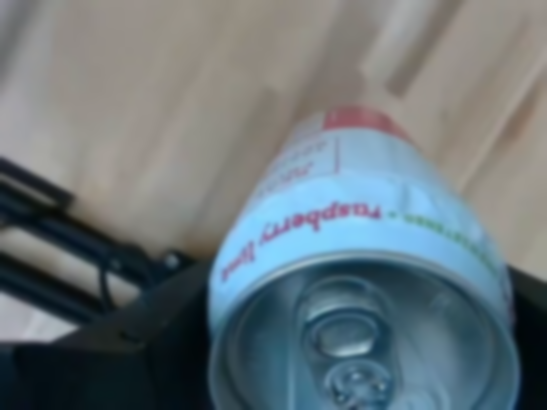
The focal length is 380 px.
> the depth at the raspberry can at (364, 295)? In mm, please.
Roughly 72 mm from the viewpoint.
